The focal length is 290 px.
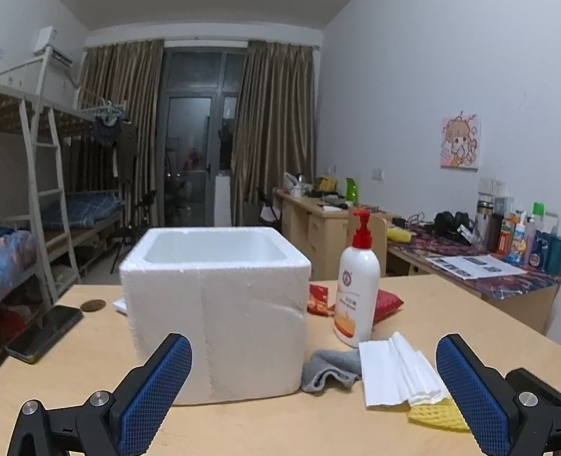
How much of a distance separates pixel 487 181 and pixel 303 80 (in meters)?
2.90

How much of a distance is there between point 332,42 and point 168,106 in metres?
2.13

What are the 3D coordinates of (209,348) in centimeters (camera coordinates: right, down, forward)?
(-6.7, 10.8, 24.5)

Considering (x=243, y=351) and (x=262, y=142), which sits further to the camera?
(x=262, y=142)

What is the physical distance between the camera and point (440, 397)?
0.745 feet

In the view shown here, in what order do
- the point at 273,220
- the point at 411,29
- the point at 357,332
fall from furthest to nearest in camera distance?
the point at 273,220
the point at 411,29
the point at 357,332

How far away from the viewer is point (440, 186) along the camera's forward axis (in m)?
1.43

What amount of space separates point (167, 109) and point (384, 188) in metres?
2.81

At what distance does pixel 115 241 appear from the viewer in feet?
9.67

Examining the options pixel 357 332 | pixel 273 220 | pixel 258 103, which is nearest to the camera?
pixel 357 332

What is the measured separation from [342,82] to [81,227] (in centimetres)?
293.6

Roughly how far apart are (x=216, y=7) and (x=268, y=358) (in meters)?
3.81

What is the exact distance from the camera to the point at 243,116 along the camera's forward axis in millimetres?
3354

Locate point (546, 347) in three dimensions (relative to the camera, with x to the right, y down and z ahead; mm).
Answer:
(454, 200, 312)

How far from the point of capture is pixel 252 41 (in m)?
3.17

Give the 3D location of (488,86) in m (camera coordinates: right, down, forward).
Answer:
(0.952, -0.703, 1.008)

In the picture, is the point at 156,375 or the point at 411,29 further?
the point at 411,29

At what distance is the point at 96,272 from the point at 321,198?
2224 mm

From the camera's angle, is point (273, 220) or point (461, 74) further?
point (273, 220)

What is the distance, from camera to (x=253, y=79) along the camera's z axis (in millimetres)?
3281

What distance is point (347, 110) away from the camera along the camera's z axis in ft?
8.59

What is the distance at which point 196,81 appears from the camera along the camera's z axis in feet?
10.82

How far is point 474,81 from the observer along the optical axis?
3.593ft
